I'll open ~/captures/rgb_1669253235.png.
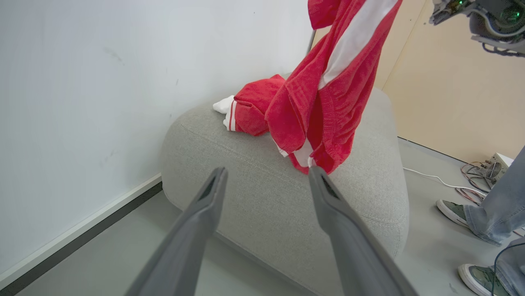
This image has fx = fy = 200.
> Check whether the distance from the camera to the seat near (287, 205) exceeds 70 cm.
no
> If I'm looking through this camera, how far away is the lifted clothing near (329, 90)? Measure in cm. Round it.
28 cm
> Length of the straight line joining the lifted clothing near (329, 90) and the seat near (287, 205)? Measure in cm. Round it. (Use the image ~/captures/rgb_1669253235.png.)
21 cm
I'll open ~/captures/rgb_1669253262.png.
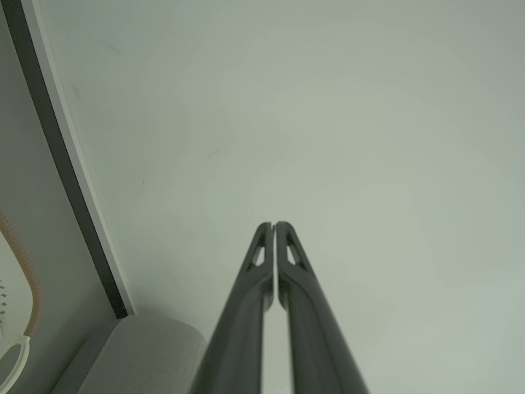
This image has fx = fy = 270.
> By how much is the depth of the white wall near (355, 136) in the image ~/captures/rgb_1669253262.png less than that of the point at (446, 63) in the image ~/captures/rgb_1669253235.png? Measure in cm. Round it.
64 cm
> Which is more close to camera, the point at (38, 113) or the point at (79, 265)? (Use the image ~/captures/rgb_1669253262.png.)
the point at (38, 113)
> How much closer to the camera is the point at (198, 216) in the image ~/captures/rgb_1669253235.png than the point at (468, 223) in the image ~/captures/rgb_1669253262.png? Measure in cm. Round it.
59 cm
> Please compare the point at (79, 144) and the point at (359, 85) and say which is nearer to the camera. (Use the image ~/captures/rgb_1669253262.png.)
the point at (359, 85)
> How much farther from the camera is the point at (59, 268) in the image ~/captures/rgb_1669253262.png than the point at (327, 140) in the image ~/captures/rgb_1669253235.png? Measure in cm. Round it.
33 cm
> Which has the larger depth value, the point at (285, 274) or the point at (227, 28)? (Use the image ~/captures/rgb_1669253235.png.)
the point at (227, 28)
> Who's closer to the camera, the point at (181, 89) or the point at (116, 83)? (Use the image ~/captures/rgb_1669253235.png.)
the point at (116, 83)
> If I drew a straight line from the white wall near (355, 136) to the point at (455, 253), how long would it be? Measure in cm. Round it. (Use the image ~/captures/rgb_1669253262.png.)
44 cm
